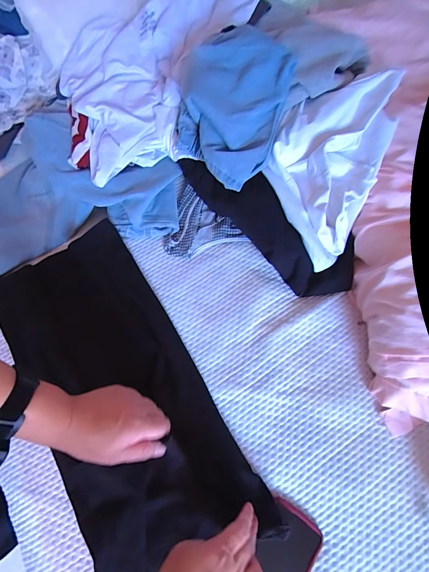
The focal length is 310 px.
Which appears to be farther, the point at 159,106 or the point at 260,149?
the point at 159,106

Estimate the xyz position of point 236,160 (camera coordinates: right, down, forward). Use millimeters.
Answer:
(35, -198, 488)

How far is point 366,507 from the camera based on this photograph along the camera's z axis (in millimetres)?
426

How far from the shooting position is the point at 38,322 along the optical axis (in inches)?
21.45

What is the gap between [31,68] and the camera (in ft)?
2.202

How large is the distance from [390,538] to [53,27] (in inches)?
42.06

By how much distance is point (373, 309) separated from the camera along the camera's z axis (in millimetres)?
459

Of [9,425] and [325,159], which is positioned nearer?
[9,425]

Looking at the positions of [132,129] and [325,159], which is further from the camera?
[132,129]

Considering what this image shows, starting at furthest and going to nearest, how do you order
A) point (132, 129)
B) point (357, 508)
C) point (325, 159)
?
point (132, 129) > point (325, 159) > point (357, 508)

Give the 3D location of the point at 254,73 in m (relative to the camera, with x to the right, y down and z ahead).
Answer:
(0.063, -0.338, 0.494)

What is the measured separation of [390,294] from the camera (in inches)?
17.10

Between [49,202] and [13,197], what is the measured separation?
0.275 feet

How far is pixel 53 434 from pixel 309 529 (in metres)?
0.355

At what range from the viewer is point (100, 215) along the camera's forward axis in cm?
58.8

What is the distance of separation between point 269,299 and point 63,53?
682 mm

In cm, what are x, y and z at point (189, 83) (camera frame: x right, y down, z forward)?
(-4.4, -35.7, 54.6)

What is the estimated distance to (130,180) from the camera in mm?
577

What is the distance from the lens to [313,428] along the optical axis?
0.463 meters

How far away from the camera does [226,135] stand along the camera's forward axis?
488 mm

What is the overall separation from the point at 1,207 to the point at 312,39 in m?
0.651

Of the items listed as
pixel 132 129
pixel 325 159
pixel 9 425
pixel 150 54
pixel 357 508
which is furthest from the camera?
pixel 150 54

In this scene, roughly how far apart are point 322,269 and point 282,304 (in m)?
0.088
